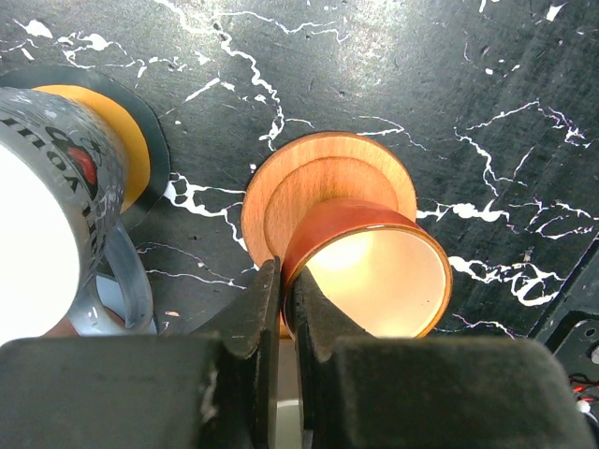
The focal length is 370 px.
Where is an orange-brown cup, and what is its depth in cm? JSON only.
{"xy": [371, 259], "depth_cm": 17.2}
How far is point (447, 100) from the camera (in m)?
0.173
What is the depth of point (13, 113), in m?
0.089
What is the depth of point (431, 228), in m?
0.202
